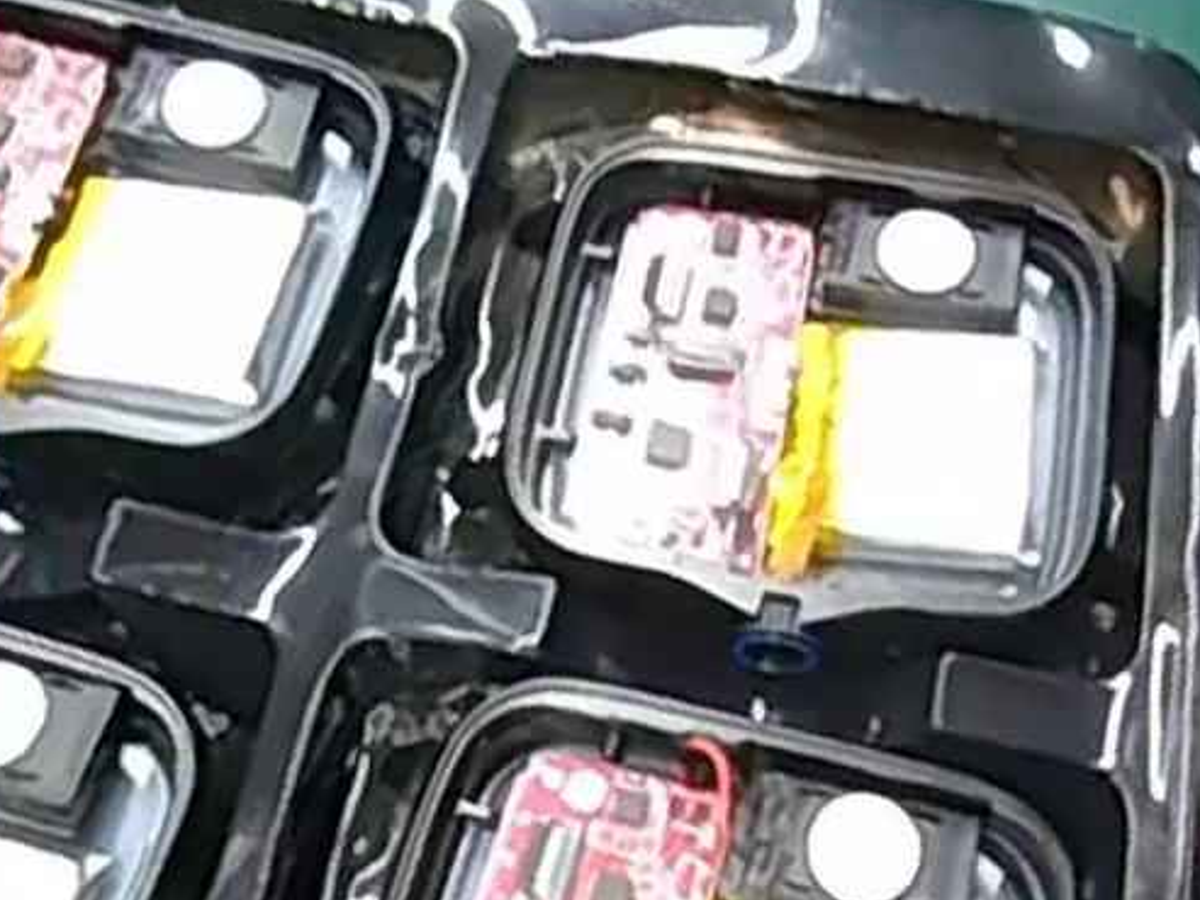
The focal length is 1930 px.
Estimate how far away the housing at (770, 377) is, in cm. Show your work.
Edge pixels: (502, 400), (1107, 396)
Real size ≈ 4.5 cm
Size in the image = sqrt((1107 - 502)^2 + (400 - 396)^2) = 605 px
Distance = focal length * real size / size in the image = 1930 * 4.5 / 605 = 14.4 cm
